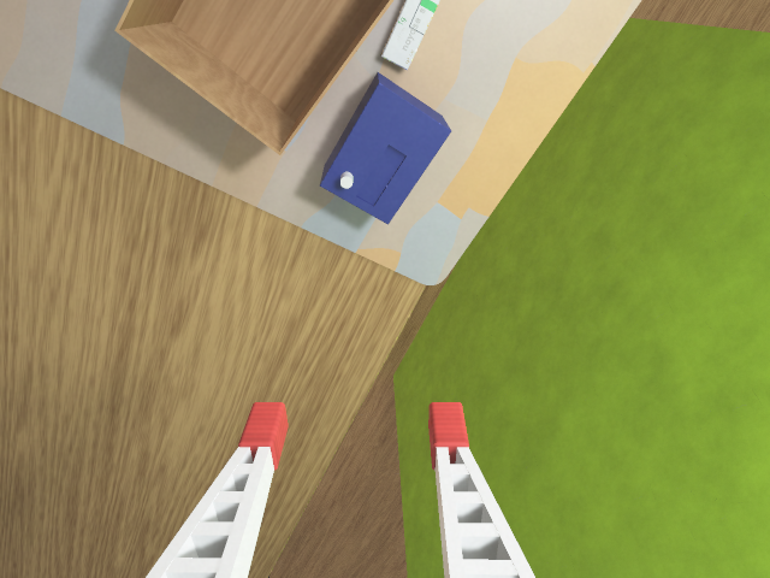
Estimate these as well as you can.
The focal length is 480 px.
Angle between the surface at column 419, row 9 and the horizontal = 0 degrees
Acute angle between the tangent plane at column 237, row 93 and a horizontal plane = 90 degrees
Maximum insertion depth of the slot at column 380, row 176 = 0.003 m
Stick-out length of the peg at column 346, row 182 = 0.011 m
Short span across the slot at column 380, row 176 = 0.016 m
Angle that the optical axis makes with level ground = 58 degrees
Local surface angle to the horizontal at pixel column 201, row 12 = 0 degrees
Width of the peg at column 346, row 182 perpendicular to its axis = 0.009 m
